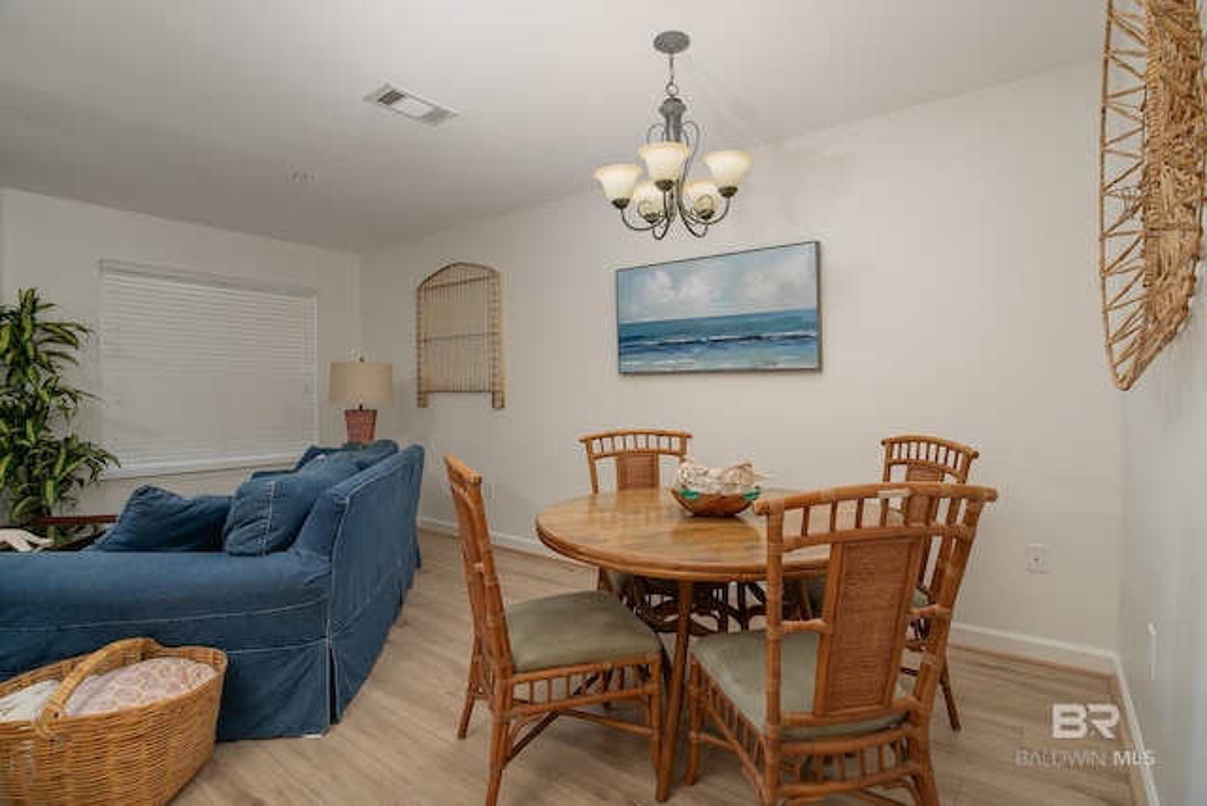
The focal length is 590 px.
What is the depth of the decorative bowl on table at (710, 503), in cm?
194.0
